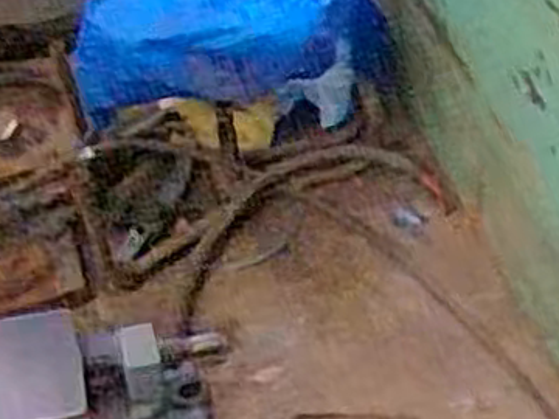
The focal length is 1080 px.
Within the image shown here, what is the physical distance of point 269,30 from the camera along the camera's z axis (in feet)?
3.400

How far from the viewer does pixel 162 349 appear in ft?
3.056

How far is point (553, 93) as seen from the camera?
82.5 cm

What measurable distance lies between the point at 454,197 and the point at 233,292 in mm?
246

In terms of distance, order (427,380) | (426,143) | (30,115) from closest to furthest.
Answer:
(427,380), (426,143), (30,115)

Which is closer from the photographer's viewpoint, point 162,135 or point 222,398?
point 222,398

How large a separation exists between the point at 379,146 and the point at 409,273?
0.481 feet

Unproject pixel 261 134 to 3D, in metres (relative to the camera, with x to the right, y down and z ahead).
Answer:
(-0.020, -0.083, 1.192)

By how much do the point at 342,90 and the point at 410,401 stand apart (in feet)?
1.137

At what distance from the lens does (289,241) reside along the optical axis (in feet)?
3.731

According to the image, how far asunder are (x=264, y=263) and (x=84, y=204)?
19.6cm

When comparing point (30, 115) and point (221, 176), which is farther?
point (30, 115)

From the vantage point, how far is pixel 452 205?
3.677 feet

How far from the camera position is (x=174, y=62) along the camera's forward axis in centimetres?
106.6

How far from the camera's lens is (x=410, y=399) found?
1015mm

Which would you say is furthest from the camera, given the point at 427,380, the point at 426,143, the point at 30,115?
the point at 30,115

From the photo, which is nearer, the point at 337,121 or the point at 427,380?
the point at 427,380

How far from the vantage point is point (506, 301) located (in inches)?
41.57

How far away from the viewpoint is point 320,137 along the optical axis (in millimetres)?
1184

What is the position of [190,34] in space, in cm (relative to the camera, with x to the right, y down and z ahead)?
(-8.7, -17.0, 105.0)

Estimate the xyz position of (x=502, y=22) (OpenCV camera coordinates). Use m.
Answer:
(0.188, -0.157, 0.898)

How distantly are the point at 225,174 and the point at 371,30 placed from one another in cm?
23.1

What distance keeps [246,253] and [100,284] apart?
151 mm
